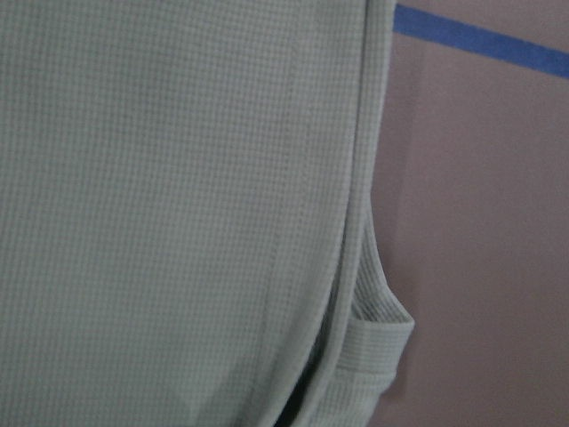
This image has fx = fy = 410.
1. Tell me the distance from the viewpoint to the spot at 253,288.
Approximately 0.139 m.
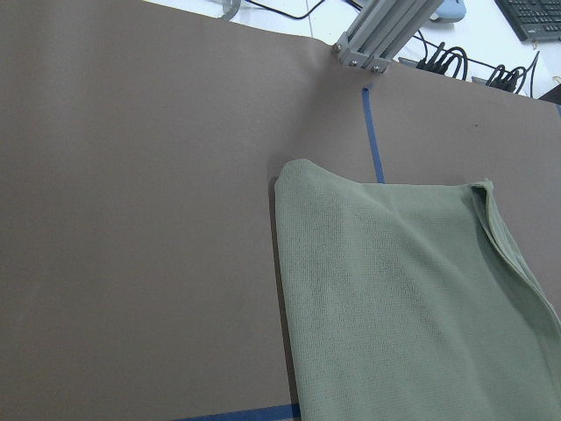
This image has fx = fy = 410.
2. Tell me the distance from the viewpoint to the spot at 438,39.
Approximately 0.795 m.
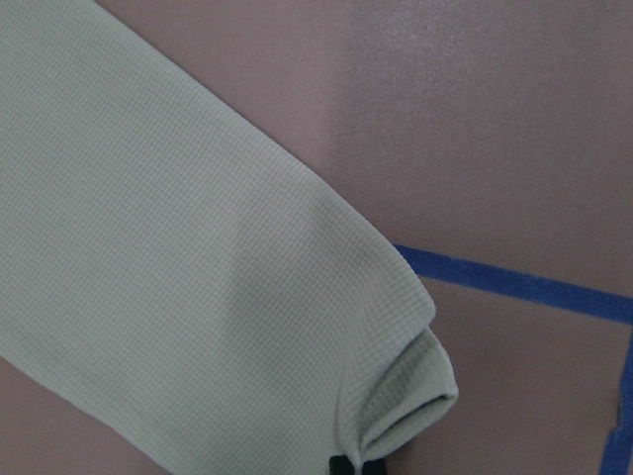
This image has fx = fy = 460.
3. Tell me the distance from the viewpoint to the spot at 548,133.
Approximately 0.177 m.
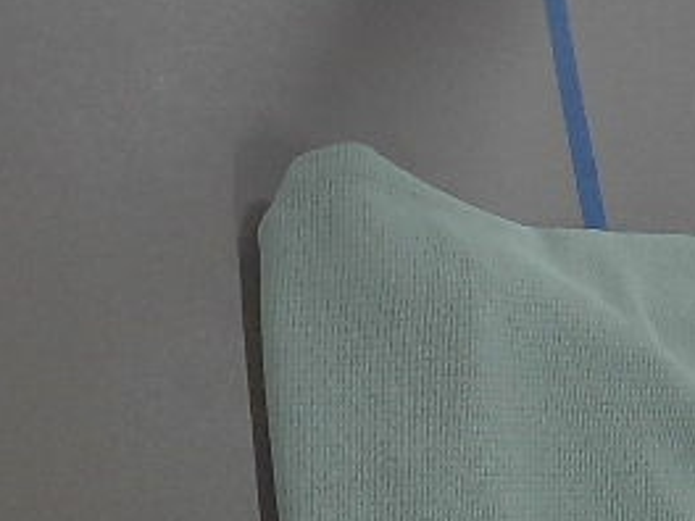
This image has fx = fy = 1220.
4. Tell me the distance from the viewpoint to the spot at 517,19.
Approximately 0.466 m.
